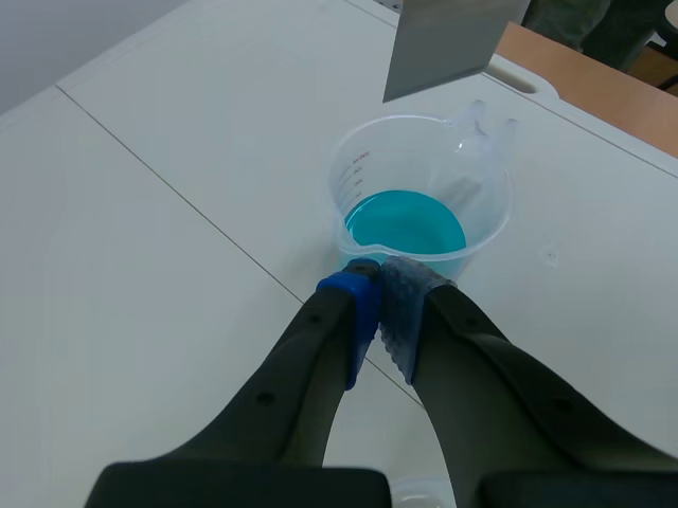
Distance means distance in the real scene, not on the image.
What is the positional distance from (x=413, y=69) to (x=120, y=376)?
0.250m

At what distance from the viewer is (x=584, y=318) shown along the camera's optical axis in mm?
271

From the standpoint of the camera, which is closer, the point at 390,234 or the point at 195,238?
the point at 390,234

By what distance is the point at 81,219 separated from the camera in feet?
1.053

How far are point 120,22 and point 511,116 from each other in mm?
435

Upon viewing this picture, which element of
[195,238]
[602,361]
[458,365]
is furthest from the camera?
[195,238]

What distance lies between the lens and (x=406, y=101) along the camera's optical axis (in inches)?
14.33

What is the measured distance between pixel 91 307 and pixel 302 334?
26.9 cm

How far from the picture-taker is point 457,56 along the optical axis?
6.08 inches

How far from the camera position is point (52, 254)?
1.011ft

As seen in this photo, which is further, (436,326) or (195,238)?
(195,238)

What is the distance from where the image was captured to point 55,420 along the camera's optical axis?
25.5 cm

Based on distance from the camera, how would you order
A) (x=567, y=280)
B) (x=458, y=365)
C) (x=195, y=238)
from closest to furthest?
1. (x=458, y=365)
2. (x=567, y=280)
3. (x=195, y=238)

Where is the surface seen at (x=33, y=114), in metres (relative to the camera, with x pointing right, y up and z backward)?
(-0.279, 0.134, -0.372)

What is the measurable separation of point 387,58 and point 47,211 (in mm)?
321

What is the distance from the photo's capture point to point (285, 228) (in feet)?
1.021

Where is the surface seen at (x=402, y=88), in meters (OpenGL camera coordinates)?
(0.023, 0.066, -0.156)

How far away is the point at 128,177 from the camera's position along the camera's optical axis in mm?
338

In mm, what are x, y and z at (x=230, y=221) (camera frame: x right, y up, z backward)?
(-84, 31, -315)

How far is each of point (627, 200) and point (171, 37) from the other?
43.8cm

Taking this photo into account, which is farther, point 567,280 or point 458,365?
point 567,280

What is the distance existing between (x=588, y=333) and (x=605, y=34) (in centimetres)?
87.6

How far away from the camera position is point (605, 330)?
0.875 feet
